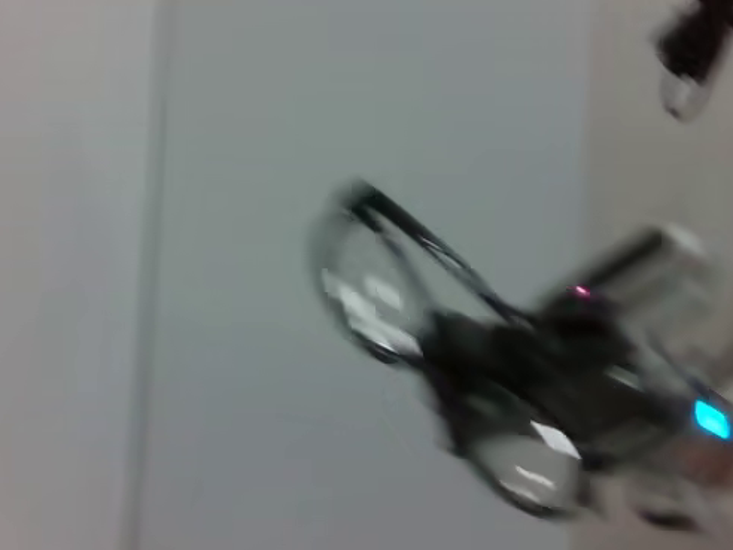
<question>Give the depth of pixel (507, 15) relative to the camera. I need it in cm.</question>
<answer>Approximately 83.8 cm.</answer>
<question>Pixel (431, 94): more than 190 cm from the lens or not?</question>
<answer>No.</answer>
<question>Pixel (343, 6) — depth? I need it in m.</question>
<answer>Approximately 0.852 m.</answer>
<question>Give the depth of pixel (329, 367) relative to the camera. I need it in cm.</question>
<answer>Approximately 82.1 cm.</answer>
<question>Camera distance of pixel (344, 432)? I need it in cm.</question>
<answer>Approximately 81.5 cm.</answer>
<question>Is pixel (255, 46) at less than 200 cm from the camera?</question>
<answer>Yes.</answer>
